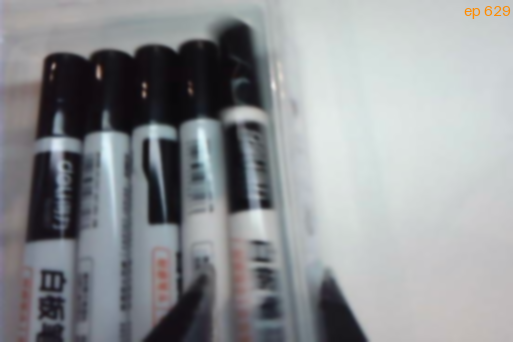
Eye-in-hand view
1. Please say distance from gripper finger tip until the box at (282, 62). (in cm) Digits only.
9.3
